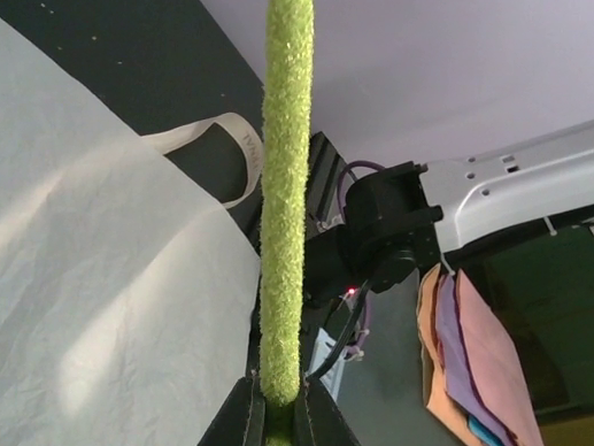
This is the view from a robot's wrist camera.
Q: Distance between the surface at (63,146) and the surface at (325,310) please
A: The real-world distance between the surface at (63,146) and the surface at (325,310) is approximately 29.4 cm.
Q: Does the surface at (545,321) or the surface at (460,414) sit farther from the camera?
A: Comparing how far the surface at (545,321) and the surface at (460,414) are from the camera, the farther is the surface at (545,321).
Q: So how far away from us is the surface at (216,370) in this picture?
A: The z-distance from the camera to the surface at (216,370) is 30.7 cm.
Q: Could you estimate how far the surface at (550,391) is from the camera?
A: The surface at (550,391) lies at roughly 315.4 cm from the camera.
